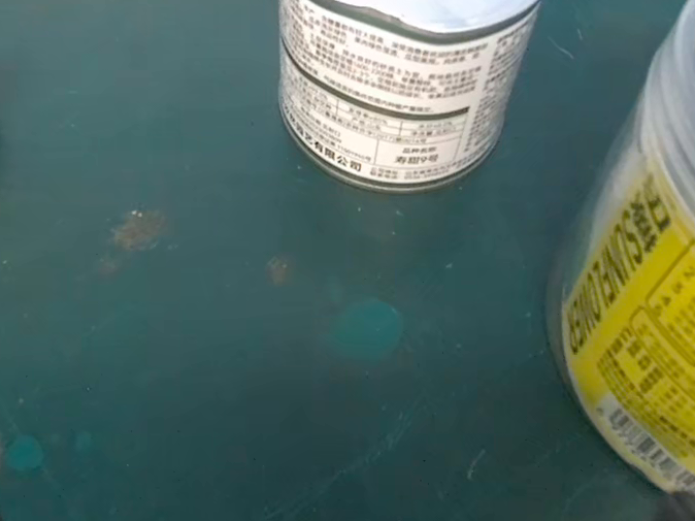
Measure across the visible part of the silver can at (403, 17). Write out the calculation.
Actual span: about 6.7 cm
Edge pixels: (279, 17), (535, 17)
Span in the image = 535 - 279 = 256 px
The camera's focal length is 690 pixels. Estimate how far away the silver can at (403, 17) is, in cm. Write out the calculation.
Depth = focal length * actual span / span in the image = 690 * 6.7 / 256 = 18.1 cm
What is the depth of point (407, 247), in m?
0.200
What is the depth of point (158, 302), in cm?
18.5
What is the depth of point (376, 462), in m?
0.164
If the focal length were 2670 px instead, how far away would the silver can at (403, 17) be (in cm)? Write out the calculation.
Depth = focal length * actual span / span in the image = 2670 * 6.7 / 256 = 69.9 cm
